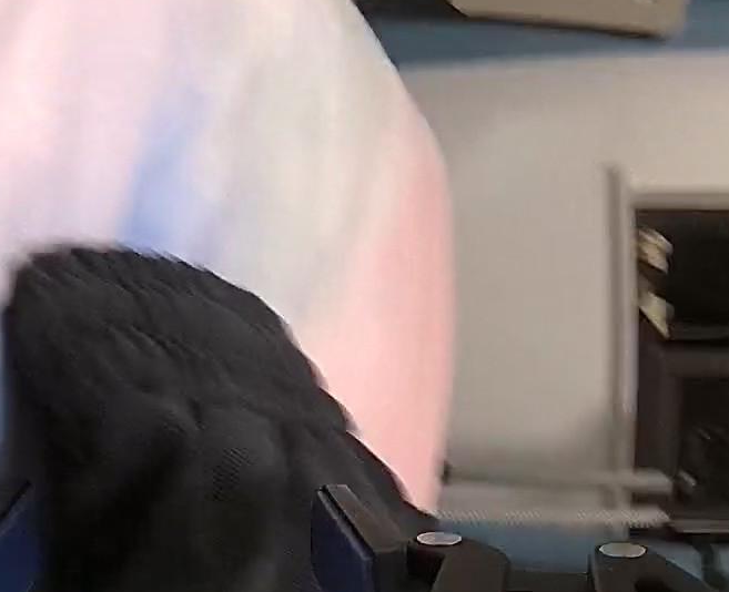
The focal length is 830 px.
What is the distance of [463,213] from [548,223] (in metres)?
0.184

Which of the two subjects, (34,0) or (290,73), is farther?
(290,73)

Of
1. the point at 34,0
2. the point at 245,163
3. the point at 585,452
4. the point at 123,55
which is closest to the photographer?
the point at 34,0

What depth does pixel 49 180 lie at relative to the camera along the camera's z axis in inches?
6.89

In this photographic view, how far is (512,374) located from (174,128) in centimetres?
149.3

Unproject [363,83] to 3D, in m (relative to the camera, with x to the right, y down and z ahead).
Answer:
(0.002, -0.109, 0.421)

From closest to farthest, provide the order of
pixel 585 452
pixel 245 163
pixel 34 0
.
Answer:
pixel 34 0 < pixel 245 163 < pixel 585 452

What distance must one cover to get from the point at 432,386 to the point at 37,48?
43.8 centimetres

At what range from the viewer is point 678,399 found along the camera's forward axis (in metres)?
1.676

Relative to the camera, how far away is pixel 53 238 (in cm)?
17.7

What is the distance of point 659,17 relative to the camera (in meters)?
1.105

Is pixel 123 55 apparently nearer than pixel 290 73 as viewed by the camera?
Yes

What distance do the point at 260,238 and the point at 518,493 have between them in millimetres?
1224

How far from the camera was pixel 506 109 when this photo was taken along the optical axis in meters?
1.789

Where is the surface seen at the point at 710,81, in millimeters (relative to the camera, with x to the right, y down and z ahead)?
(783, -459, 1688)

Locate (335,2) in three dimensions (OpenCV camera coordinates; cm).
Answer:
(-1.0, -14.6, 40.0)

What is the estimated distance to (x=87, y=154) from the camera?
190 millimetres

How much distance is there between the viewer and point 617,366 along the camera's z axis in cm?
162.0

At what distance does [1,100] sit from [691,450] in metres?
1.388

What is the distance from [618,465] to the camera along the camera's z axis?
1.573m

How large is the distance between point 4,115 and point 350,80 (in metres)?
0.259

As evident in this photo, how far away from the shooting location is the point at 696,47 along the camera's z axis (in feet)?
5.584
